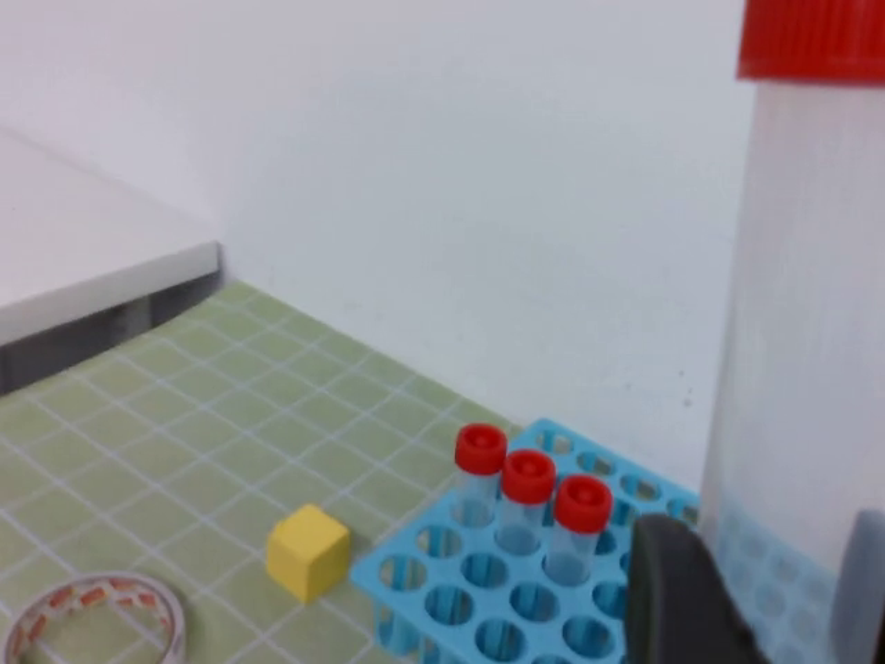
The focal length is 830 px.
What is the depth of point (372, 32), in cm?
58.2
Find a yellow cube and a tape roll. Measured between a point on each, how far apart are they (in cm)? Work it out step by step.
Yellow cube: pixel (309, 545), depth ~ 51.8 cm
Tape roll: pixel (127, 588), depth ~ 51.0 cm
Difference in the image plane ~ 11.0 cm
Depth difference = 51.8 - 51.0 = 0.8 cm
Total distance = sqrt(difference in the image plane**2 + depth difference**2) = sqrt(11.0**2 + 0.8**2) = 11.0 cm
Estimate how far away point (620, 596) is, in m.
0.48
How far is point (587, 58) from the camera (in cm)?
49.0
